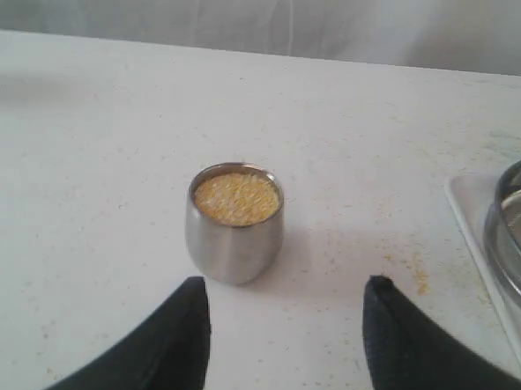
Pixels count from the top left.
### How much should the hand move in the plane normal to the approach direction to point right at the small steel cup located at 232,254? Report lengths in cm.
3.4 cm left; 7.0 cm down

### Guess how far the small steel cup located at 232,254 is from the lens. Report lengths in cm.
29.2 cm

